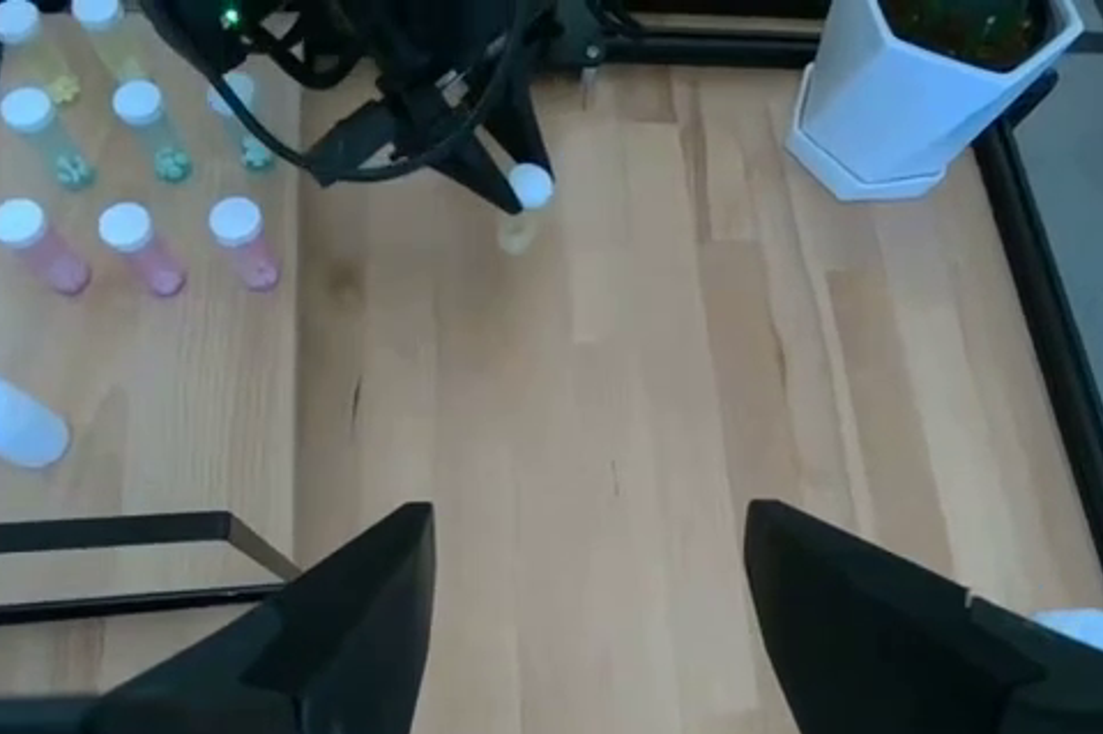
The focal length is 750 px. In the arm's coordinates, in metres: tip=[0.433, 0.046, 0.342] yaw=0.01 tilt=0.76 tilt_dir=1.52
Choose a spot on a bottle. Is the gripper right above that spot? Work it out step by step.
Bottle: pixel (24, 231)
Going straight down, the gripper lands at: (505, 676)
Offset right in the picture ≈ -0.259 m
Offset up in the picture ≈ 0.212 m
Picture right, in the arm's axes = (cos(yaw), sin(yaw)) = (cos(0.01), sin(0.01)) = (1.000, 0.010)
Picture up, in the arm's axes = (-sin(yaw), cos(yaw)) = (-0.010, 1.000)
Move = offset right × picture right + offset up × picture up = -0.259 × (1.000, 0.010) + 0.212 × (-0.010, 1.000) = (-0.261, 0.209) m
Target = tip + move = (0.433, 0.046) + (-0.261, 0.209) = (0.172, 0.255) m
Length of the move = √((-0.261)² + 0.209²) = 0.334 m
Lined up (within 0.02 m)? 0.334 ≥ 0.02, so no
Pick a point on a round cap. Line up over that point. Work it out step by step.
Round cap: pixel (125, 228)
Going straight down, the gripper lands at: (505, 676)
Offset right in the picture ≈ -0.207 m
Offset up in the picture ≈ 0.215 m
Picture right, in the arm's axes = (cos(yaw), sin(yaw)) = (cos(0.01), sin(0.01)) = (1.000, 0.010)
Picture up, in the arm's axes = (-sin(yaw), cos(yaw)) = (-0.010, 1.000)
Move = offset right × picture right + offset up × picture up = -0.207 × (1.000, 0.010) + 0.215 × (-0.010, 1.000) = (-0.209, 0.213) m
Target = tip + move = (0.433, 0.046) + (-0.209, 0.213) = (0.224, 0.259) m
Length of the move = √((-0.209)² + 0.213²) = 0.298 m
Lined up before moving (within 0.02 m)? 0.298 ≥ 0.02, so no
